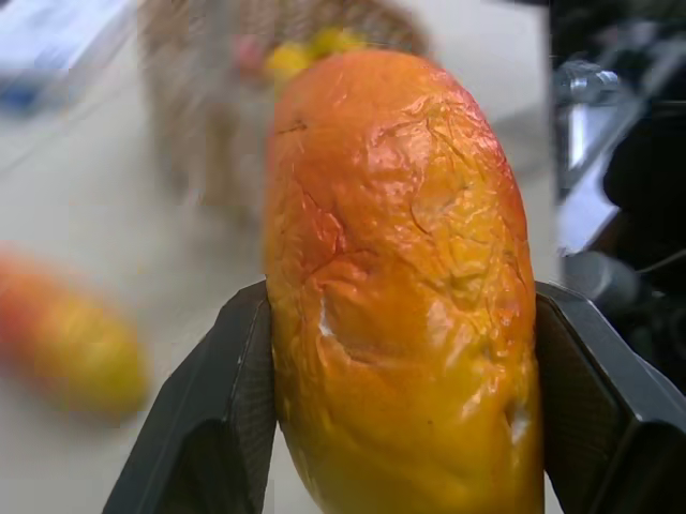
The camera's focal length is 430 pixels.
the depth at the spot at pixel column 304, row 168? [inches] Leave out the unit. 3.1
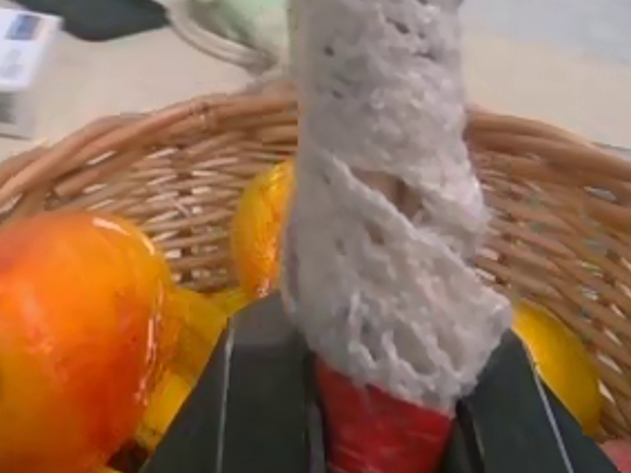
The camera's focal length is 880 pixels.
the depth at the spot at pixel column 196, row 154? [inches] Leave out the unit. 10.6
